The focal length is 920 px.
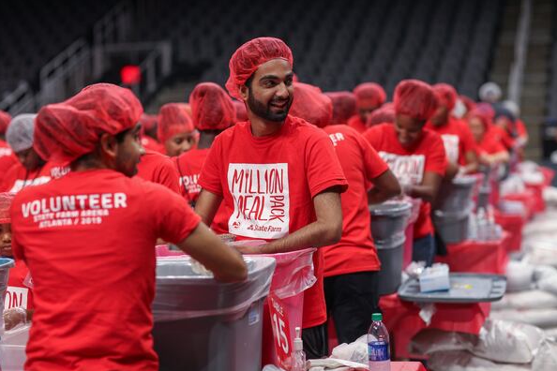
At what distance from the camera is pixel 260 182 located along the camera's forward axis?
3010 mm

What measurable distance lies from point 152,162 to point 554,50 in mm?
14396

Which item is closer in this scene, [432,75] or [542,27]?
[432,75]

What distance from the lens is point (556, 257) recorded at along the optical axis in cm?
798

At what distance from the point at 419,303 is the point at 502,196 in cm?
569

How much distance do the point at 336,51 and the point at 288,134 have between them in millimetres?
12458

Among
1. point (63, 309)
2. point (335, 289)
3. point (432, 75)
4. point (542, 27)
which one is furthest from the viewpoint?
point (542, 27)

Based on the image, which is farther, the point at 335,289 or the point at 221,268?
the point at 335,289

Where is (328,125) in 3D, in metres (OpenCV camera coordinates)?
(0.22, -0.27, 4.12)

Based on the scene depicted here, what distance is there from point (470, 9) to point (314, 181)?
14.2 metres

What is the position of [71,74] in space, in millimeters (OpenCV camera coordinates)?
(-3443, -1851, 15332)

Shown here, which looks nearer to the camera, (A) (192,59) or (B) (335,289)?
(B) (335,289)

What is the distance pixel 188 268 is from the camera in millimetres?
2658

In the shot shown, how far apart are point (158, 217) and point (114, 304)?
0.23 m

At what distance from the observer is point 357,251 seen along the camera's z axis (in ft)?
12.5

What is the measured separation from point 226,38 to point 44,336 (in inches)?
547

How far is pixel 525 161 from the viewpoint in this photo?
14856 mm

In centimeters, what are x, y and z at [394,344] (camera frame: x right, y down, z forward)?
(61, 83, 483)

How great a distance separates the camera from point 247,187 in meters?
3.04

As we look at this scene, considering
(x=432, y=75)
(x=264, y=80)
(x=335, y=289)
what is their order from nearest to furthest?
(x=264, y=80) < (x=335, y=289) < (x=432, y=75)

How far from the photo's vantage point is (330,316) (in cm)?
411

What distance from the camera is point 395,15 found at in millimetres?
16346

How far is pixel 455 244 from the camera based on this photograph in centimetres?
634
